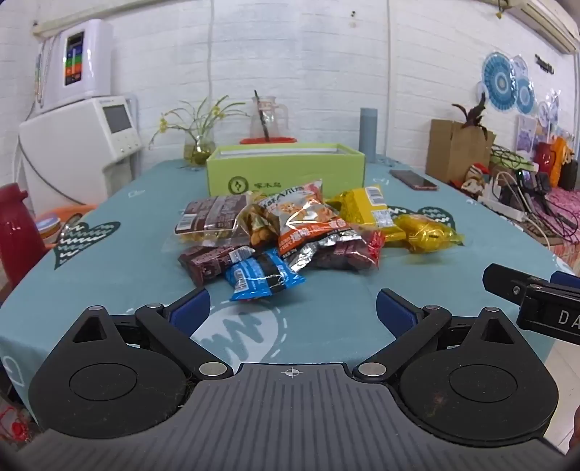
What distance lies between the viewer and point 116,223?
0.418m

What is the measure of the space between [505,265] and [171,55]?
3.656 ft

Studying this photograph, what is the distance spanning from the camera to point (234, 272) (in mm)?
262

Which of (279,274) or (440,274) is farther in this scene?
(440,274)

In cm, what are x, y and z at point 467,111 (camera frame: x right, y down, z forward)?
(80.0, -54.1, 99.5)

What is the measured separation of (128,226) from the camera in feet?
1.329

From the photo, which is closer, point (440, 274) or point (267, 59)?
point (440, 274)

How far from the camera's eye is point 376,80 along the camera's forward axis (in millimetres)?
908

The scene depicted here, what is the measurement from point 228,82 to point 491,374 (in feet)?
3.326

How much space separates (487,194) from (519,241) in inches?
19.86

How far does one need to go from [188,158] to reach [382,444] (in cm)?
88.8

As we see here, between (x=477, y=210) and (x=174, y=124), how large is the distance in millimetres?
984

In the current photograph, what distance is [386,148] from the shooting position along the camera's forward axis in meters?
1.027

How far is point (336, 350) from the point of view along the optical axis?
0.664ft

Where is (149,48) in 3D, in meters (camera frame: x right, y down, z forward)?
(-0.545, -0.662, 0.728)

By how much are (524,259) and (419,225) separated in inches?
8.28

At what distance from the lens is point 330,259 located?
300 millimetres

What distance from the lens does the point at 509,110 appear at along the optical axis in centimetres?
100.8

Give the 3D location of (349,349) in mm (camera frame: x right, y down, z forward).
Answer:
(44, 100, 204)

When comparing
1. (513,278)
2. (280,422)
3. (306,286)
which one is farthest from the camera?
(306,286)

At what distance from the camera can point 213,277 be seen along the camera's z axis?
0.951ft

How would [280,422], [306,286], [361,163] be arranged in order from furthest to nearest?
[361,163], [306,286], [280,422]

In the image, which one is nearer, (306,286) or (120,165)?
(306,286)
